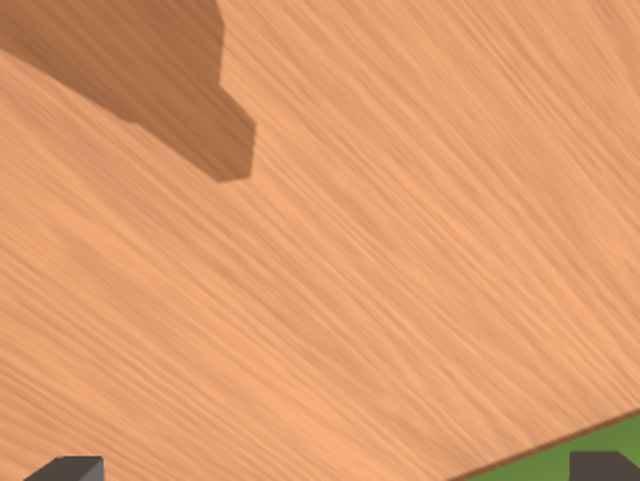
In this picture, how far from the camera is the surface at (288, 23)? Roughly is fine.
Roughly 25 cm.

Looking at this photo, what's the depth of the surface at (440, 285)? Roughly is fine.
Roughly 29 cm.

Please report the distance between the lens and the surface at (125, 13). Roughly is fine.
Roughly 23 cm.

